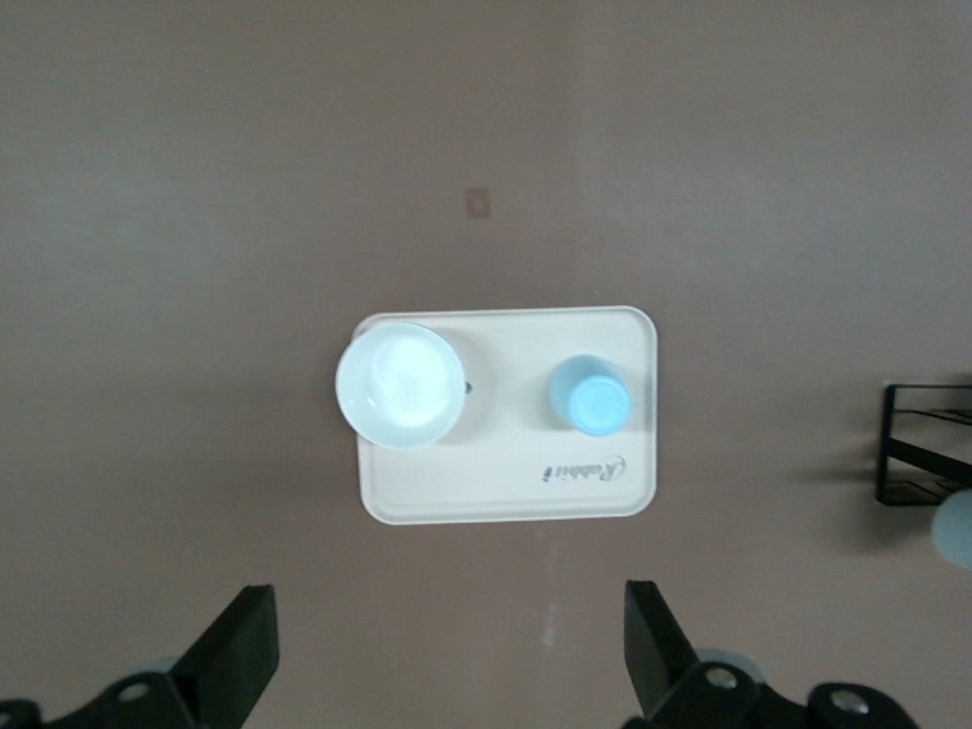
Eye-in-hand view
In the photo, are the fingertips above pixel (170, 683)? Yep.
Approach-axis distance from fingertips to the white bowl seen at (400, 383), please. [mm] 419 mm more.
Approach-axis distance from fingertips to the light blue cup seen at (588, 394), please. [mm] 353 mm more.
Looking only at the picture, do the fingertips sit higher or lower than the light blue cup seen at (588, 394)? In the picture, the fingertips appear lower than the light blue cup seen at (588, 394).
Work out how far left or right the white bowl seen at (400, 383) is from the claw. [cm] Close to 8.0 cm to the left.
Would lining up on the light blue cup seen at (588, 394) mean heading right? Yep
